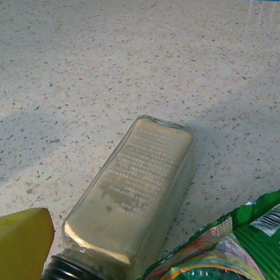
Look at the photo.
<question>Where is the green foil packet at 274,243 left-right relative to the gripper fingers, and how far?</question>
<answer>Probably 3.8 centimetres to the right.</answer>
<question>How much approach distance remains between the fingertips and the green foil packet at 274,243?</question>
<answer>1.0 centimetres in the pointing direction.</answer>
